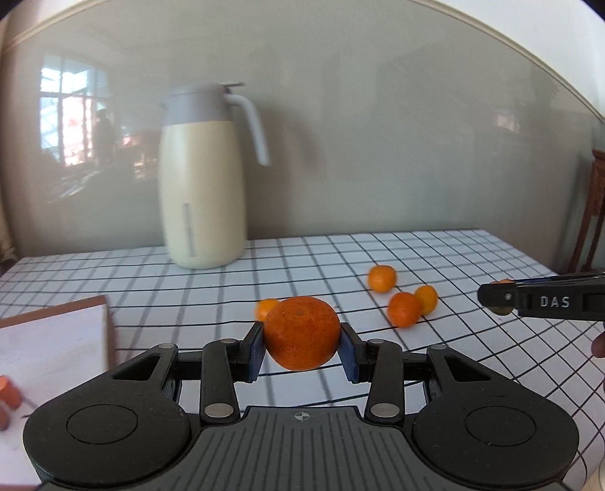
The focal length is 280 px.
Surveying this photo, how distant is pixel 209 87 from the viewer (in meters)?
0.317

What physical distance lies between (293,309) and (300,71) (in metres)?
0.479

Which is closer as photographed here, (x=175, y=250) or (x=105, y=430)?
(x=105, y=430)

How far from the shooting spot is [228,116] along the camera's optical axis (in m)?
0.357

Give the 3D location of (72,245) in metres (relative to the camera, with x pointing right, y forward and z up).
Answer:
(-0.511, 0.474, 0.034)

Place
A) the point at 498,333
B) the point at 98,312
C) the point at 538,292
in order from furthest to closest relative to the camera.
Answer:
1. the point at 498,333
2. the point at 98,312
3. the point at 538,292

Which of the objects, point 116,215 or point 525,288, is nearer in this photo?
point 525,288

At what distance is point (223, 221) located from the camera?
0.395 meters

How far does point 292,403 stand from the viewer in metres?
0.209

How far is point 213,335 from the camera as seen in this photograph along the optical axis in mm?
280

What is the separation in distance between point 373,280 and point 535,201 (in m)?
0.757

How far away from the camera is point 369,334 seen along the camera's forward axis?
0.290 meters

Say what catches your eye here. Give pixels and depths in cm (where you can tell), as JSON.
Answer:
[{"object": "brown-rimmed white box", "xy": [56, 339]}, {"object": "whole orange mandarin", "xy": [301, 332], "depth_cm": 12.8}, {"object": "wooden chair", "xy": [595, 211]}, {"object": "cream thermos jug", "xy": [202, 181], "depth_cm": 35.7}]

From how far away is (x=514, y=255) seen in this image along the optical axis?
483 millimetres

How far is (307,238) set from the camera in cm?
52.9

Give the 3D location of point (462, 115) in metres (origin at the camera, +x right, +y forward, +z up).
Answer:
(0.374, 0.521, 0.342)

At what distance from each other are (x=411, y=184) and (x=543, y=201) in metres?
0.578

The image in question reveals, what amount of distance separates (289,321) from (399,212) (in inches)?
20.74
